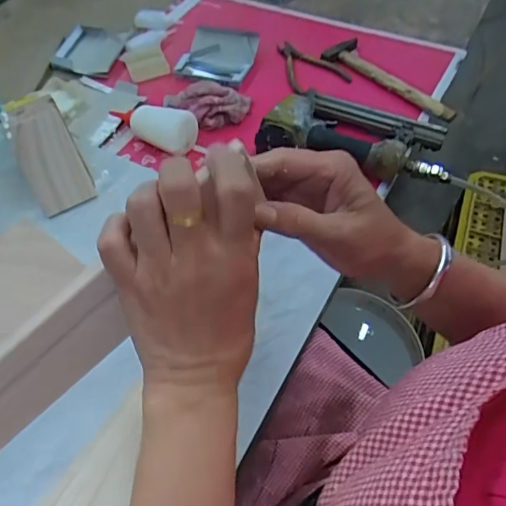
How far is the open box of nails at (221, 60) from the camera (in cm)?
84.6
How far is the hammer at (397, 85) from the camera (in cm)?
76.7
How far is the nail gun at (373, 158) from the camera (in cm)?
67.0
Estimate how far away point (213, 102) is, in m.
0.740
